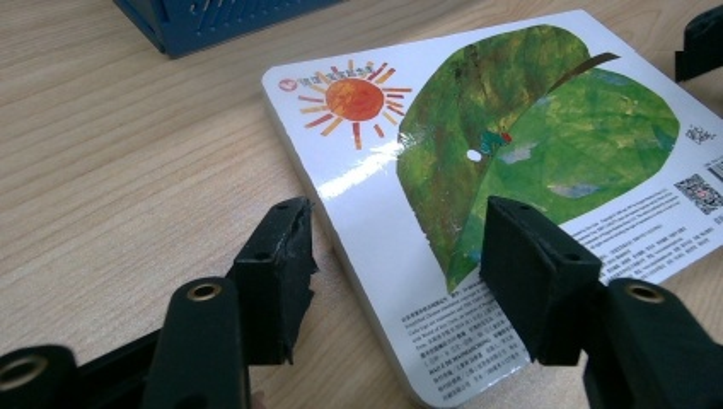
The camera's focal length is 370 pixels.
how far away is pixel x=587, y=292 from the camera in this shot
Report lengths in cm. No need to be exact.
About 7 centimetres
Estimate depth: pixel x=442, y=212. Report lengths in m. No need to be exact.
About 0.11 metres
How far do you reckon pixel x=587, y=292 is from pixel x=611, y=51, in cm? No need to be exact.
About 17 centimetres
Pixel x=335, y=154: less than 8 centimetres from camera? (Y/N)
N
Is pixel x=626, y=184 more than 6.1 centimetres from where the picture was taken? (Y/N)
Y
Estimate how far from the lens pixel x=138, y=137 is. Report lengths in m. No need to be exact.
About 0.13 metres
